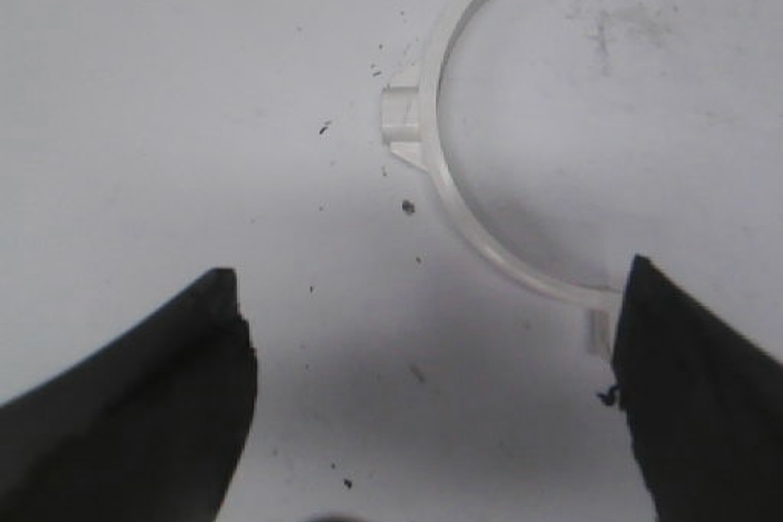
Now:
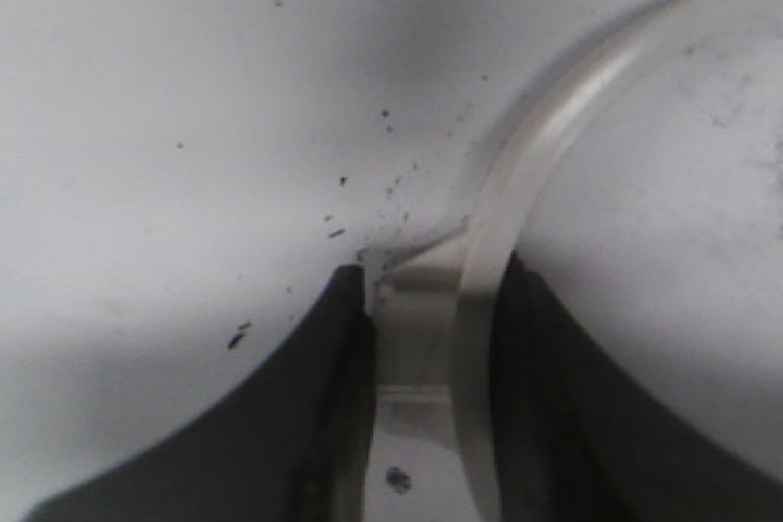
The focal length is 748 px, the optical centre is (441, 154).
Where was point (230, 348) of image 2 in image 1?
[321, 133]
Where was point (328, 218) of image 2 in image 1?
[372, 66]
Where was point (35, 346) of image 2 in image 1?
[217, 133]
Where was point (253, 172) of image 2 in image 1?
[334, 43]
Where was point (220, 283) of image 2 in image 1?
[316, 100]
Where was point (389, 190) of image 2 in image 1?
[403, 52]
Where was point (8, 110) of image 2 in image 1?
[212, 14]
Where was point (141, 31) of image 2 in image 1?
out of view
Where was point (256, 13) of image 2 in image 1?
out of view
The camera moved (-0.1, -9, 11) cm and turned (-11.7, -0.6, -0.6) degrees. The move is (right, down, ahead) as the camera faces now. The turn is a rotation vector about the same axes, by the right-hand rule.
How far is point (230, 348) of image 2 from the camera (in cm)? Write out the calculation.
Match in image 1: (321, 133)
Lens distortion: small
Without the rotation = (321, 133) rotated by (11.7, 0.6, 0.6) degrees = (327, -24)
Disparity in y = -24 − 348 = -372 px
Pixels from centre = -24 − 154 = -178 px
Depth = (focal length × move down − pixels from centre × move ahead) / disparity = (748 × (-9) − (-178) × 11) / (-372) = (-6732 − (-1958)) / (-372) = -4774 / (-372) = 12.8 cm
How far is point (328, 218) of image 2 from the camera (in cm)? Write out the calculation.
Match in image 1: (372, 66)
Lens distortion: small
Without the rotation = (372, 66) rotated by (11.7, 0.6, 0.6) degrees = (379, -96)
Disparity in y = -96 − 218 = -314 px
Pixels from centre = -96 − 154 = -250 px
Depth = (focal length × move down − pixels from centre × move ahead) / disparity = (748 × (-9) − (-250) × 11) / (-314) = (-6732 − (-2750)) / (-314) = -3982 / (-314) = 12.7 cm
